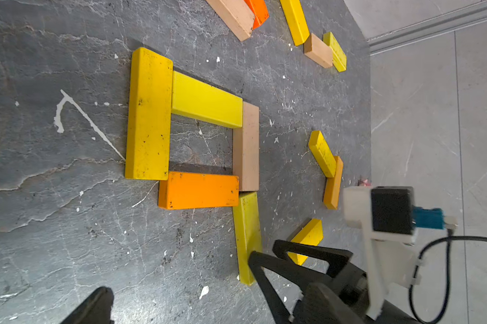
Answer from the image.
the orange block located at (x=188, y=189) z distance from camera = 20.3 cm.
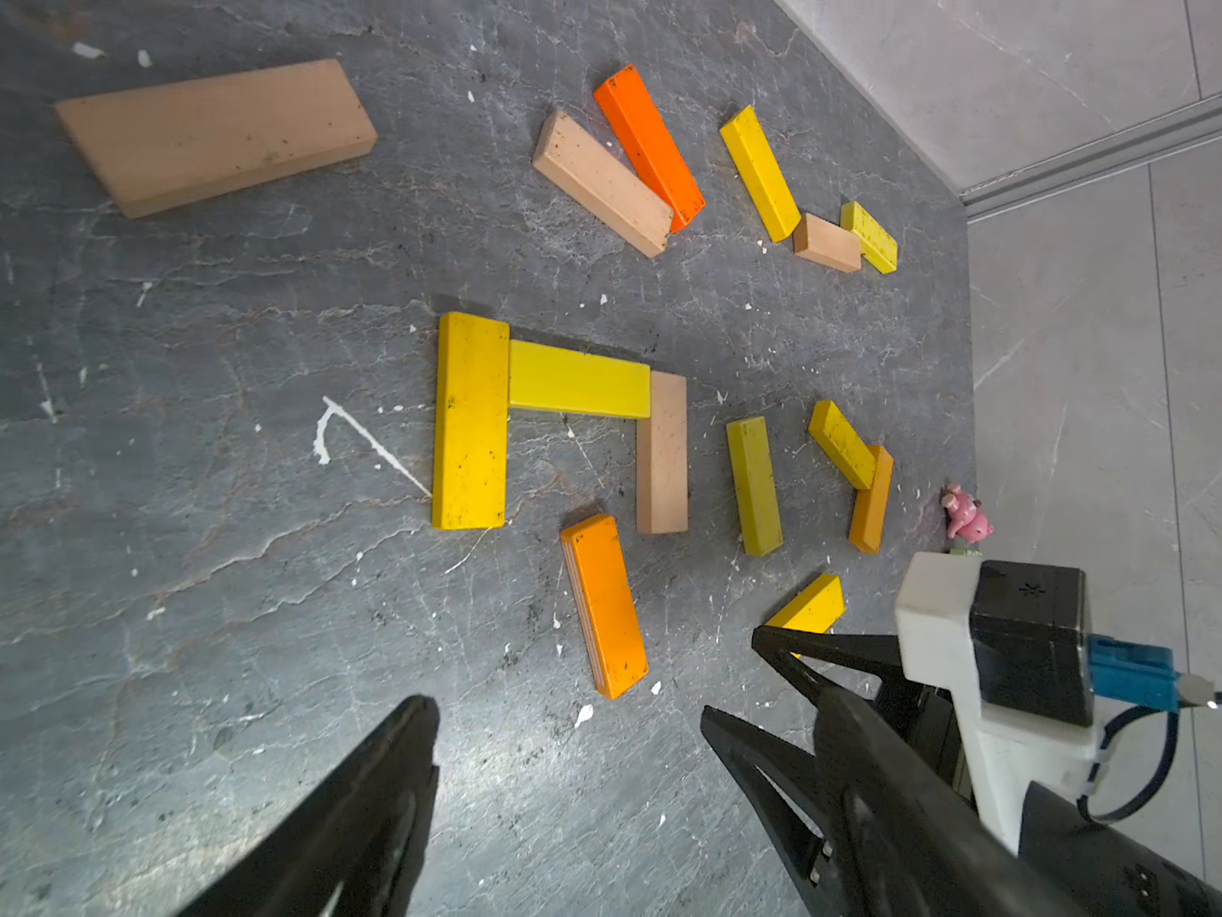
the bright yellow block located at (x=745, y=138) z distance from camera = 37.1 cm.
